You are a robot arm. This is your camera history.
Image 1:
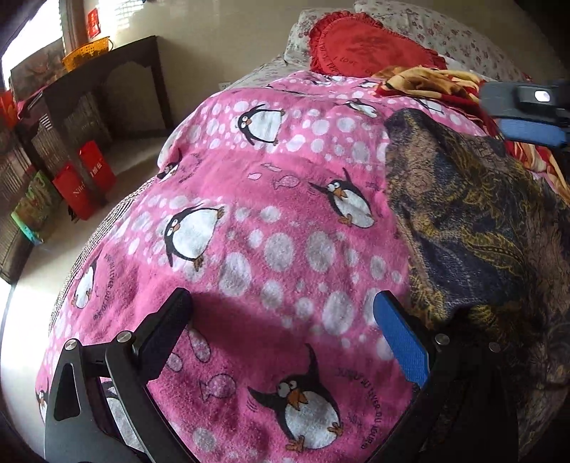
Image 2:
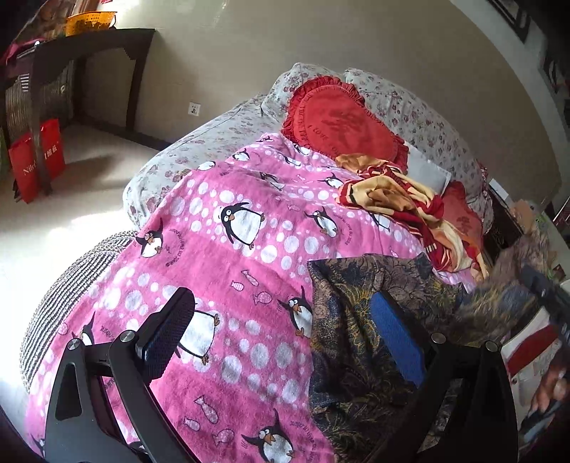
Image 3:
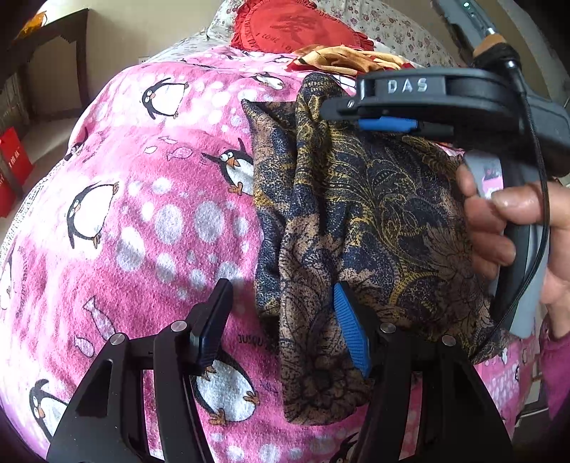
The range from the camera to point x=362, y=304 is 9.2 centimeters.
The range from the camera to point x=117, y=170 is 11.9 centimeters.
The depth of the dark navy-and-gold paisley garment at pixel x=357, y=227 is 13.1 centimeters.
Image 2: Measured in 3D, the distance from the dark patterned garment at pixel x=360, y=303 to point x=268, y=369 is 12.1 centimeters.
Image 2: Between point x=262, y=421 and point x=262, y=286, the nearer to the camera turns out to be point x=262, y=421.
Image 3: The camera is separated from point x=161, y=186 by 11.8 centimeters.
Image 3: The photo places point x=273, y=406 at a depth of 9.3 centimeters.
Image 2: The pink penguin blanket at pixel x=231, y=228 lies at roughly 25.1 centimeters from the camera.
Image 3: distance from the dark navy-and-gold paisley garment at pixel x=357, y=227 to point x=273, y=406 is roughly 11.7 centimeters
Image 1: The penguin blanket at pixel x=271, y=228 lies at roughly 13.1 centimeters from the camera.
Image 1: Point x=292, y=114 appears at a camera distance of 20.0 centimeters.
